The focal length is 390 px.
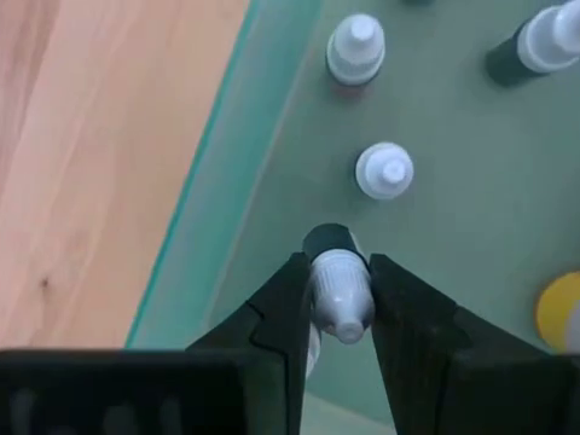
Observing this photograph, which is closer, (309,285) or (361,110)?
(309,285)

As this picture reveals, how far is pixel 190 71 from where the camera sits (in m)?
0.156

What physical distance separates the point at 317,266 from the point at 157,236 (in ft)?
0.280

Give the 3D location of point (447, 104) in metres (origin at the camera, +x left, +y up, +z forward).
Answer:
(-0.060, 0.043, 0.149)

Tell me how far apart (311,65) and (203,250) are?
85 millimetres

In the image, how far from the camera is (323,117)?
0.153 m

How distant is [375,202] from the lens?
15.5 cm

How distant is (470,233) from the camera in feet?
0.503

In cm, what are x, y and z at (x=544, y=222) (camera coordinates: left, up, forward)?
(-9.9, -0.2, 15.0)

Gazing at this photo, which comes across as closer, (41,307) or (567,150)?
(567,150)

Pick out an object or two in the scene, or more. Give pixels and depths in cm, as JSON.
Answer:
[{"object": "dark bottle", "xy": [337, 290], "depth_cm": 9.3}]

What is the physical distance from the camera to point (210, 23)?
153 mm

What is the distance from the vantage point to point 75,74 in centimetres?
15.9

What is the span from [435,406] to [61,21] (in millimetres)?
185

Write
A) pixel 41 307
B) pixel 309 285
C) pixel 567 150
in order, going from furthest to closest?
pixel 41 307, pixel 567 150, pixel 309 285

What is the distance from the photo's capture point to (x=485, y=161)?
150 millimetres

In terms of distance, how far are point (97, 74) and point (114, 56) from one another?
0.010 meters

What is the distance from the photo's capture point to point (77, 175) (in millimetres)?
163
